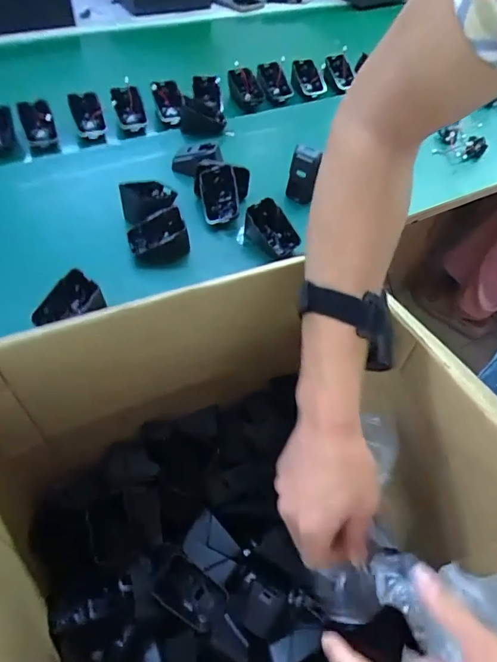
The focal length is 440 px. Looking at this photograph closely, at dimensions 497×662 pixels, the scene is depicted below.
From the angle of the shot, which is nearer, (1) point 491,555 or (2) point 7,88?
(1) point 491,555

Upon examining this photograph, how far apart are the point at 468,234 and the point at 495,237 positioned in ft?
0.273

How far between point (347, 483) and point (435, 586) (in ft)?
0.286

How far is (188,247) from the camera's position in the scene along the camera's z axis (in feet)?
1.738

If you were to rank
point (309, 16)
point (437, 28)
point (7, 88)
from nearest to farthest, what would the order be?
point (437, 28), point (7, 88), point (309, 16)

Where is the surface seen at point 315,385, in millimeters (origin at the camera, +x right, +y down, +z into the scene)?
(51, 42, 340)

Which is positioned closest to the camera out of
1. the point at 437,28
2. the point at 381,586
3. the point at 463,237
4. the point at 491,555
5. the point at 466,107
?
the point at 437,28

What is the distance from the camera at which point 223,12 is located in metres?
1.075

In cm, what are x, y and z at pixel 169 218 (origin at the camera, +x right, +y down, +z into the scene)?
(-9.1, -13.0, 51.0)

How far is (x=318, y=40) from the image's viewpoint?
1.146m

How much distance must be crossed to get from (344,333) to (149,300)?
0.167 meters

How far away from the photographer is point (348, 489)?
1.060 ft

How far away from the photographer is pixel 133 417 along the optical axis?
0.506 metres

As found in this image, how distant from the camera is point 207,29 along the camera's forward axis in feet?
3.376

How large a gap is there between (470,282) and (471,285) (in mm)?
11

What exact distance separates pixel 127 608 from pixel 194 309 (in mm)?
302

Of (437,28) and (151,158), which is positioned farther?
(151,158)

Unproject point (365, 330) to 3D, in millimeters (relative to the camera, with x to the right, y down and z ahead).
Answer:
(89, 0, 339)

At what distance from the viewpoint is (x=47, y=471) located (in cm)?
46.1

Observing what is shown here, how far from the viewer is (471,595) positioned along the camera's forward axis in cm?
28.6

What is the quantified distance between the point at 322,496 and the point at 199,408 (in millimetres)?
268

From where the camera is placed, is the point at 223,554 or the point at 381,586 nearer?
the point at 381,586

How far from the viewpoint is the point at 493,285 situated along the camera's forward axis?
4.090 feet
